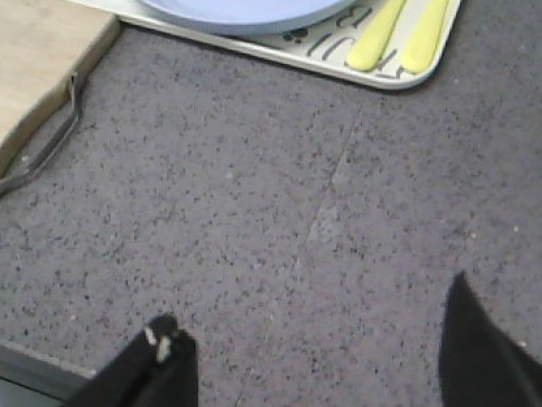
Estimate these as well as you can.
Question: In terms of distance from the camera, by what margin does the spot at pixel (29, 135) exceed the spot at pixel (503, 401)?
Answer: The spot at pixel (29, 135) is 346 millimetres farther back.

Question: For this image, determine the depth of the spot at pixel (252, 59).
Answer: I'd say 463 millimetres.

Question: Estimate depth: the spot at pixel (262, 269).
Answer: About 367 millimetres from the camera.

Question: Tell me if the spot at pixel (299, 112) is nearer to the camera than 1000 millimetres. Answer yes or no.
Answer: yes

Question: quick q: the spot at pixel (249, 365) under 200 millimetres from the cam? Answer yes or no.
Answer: no

